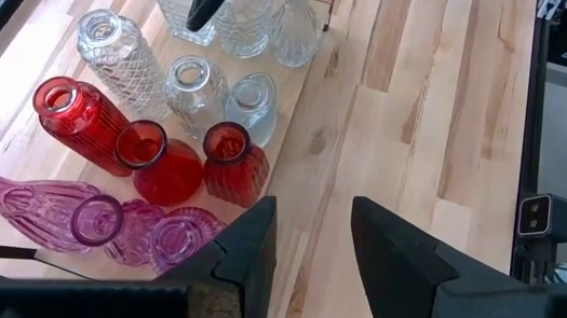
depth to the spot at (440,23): 50.5 centimetres
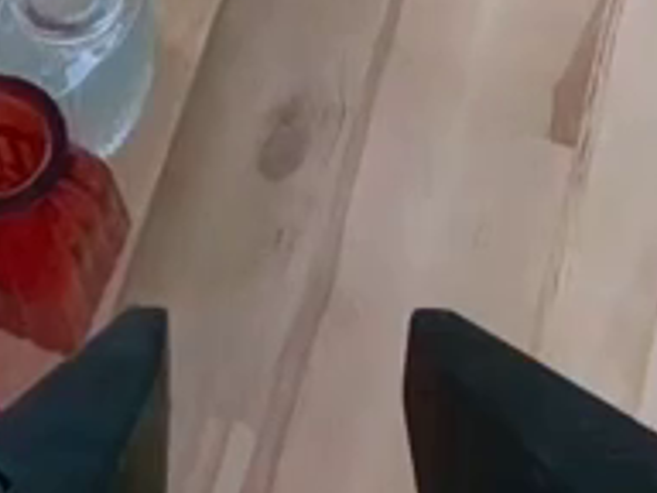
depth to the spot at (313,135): 44.4 centimetres
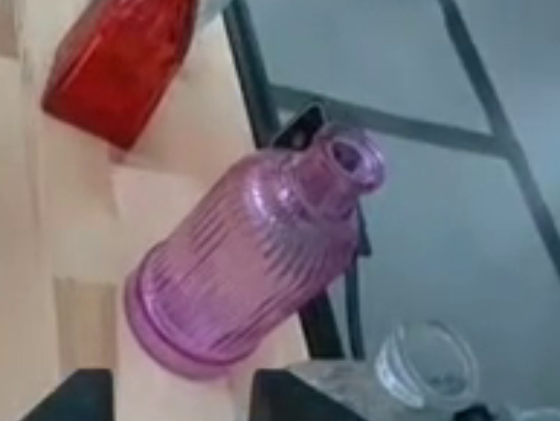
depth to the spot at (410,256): 202.6 centimetres
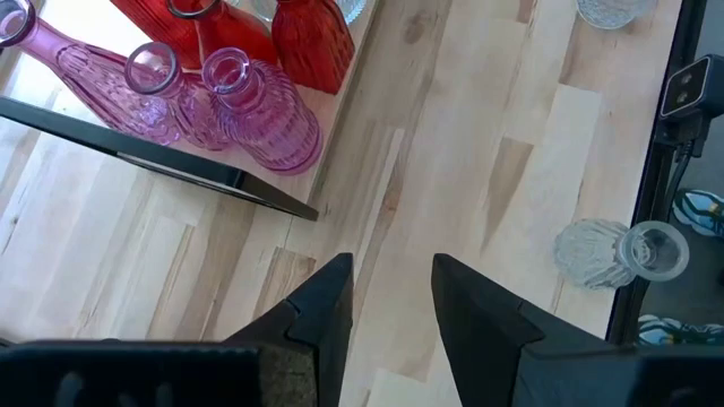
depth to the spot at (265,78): 23.6 centimetres
